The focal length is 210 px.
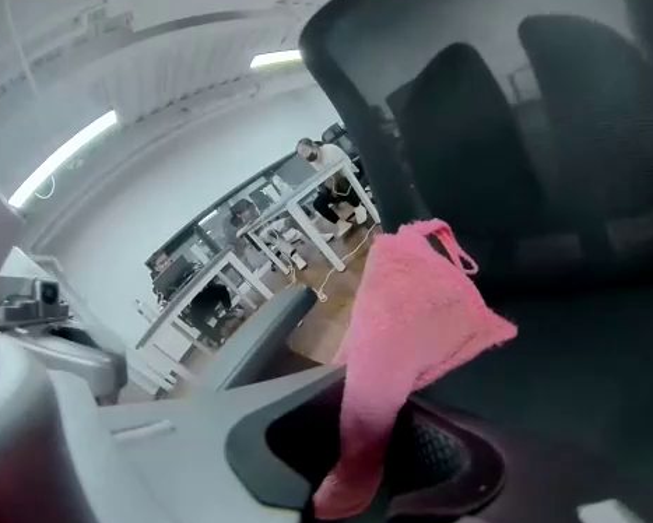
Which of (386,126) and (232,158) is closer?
(386,126)

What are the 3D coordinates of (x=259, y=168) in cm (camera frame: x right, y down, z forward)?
(-116.6, -155.4, 345.6)

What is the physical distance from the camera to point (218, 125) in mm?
3015

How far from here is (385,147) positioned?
25.0 centimetres

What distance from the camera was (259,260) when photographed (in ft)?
11.159

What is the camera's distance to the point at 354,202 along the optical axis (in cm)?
218.5

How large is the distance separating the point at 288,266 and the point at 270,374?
242.6 cm

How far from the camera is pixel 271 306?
0.235 meters

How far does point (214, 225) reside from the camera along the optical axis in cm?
323.0

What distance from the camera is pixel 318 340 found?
130.7cm

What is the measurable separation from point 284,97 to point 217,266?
3697 millimetres

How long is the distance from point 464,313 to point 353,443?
0.250 ft

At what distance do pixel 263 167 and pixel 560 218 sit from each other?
3.910 metres

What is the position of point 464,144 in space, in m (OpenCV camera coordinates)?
(0.142, -0.128, 0.178)

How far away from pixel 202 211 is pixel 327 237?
2.100 meters

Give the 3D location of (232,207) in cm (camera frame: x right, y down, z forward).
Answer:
(-142.9, -80.6, 314.3)

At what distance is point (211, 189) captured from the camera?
3.178 meters

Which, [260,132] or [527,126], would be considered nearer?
[527,126]

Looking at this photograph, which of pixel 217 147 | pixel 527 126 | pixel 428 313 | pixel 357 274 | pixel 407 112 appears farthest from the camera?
pixel 217 147

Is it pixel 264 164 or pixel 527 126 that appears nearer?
pixel 527 126

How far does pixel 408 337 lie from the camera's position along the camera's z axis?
7.7cm

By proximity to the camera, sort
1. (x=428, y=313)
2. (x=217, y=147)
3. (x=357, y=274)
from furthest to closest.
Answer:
(x=217, y=147) > (x=357, y=274) > (x=428, y=313)
